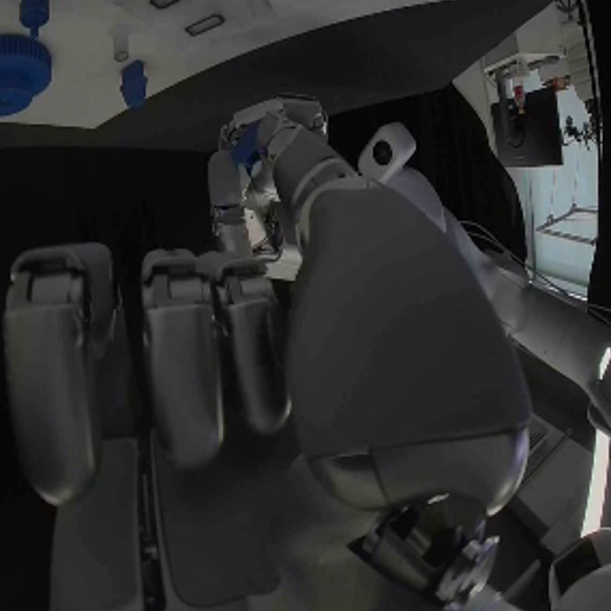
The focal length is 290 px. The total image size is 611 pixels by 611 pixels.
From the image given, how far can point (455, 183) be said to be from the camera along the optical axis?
1.18 meters

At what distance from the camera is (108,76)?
0.514 feet

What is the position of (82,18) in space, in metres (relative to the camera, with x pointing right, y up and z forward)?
(-0.120, 0.113, 0.089)

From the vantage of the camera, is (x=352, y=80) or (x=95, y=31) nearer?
(x=95, y=31)

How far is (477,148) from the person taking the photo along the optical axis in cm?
118.0

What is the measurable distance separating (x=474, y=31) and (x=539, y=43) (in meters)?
1.39

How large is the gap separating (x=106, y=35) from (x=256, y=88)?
0.743ft

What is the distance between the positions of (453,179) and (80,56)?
1.39m

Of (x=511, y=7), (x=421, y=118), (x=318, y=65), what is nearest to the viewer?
(x=511, y=7)

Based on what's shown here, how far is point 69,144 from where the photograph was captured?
0.27 m

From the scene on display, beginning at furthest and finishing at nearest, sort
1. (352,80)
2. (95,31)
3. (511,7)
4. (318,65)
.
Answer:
(352,80) > (318,65) > (511,7) > (95,31)

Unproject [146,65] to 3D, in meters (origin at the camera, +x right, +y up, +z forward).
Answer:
(-0.124, 0.142, 0.166)

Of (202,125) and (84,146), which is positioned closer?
(84,146)

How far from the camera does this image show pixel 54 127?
0.21 metres

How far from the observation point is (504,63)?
1050 mm

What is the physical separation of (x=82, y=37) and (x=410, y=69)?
427 mm

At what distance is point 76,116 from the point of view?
0.20 m

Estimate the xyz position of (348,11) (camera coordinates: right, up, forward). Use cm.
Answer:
(3.5, 17.4, 16.5)

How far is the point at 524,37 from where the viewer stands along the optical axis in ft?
2.90

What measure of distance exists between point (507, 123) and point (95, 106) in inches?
73.24

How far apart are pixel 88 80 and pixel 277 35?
155 mm

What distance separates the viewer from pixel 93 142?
0.993 ft
